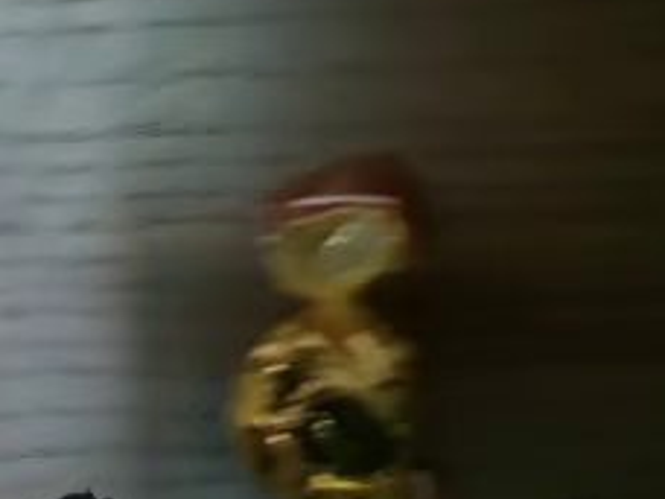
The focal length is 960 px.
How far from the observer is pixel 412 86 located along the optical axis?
0.361 ft

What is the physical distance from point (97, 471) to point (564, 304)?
6.3cm

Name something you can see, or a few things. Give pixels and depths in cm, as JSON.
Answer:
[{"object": "gold-wrapped candy", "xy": [333, 409], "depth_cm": 10.4}]

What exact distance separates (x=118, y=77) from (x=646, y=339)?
0.235ft

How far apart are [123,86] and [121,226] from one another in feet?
0.055

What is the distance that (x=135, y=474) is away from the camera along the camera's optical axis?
0.407 feet

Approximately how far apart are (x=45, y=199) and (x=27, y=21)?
21mm

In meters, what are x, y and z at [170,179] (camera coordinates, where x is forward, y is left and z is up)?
(0.113, 0.019, 0.008)

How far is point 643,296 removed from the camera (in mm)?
118

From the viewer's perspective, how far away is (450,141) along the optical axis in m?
0.112

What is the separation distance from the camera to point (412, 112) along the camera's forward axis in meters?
0.111

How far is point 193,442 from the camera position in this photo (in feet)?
0.403

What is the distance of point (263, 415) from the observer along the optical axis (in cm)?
10.9

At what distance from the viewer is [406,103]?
11.1 centimetres

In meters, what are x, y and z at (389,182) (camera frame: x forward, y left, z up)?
(0.113, -0.007, 0.008)
